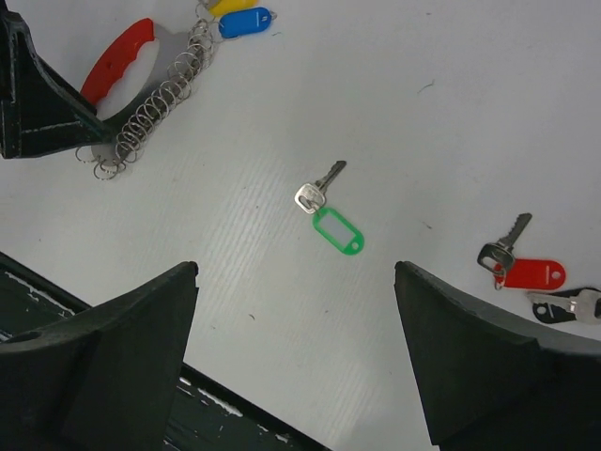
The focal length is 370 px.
If someone said the camera shows the red key located at (529, 274) on the gripper's left, would you disagree or agree? Disagree
Starting your eye at the blue key located at (251, 21) in the image and moving it to the red key located at (529, 274), does your gaze move right or left? Right
With a dark bar growing down from the image's top, would the blue key located at (251, 21) stay uncovered longer than the red key located at (529, 274)? No
If objects were handed over in order from the top of the image to the bottom, which of the red key located at (529, 274) or the blue key located at (251, 21) would be handed over first? The blue key
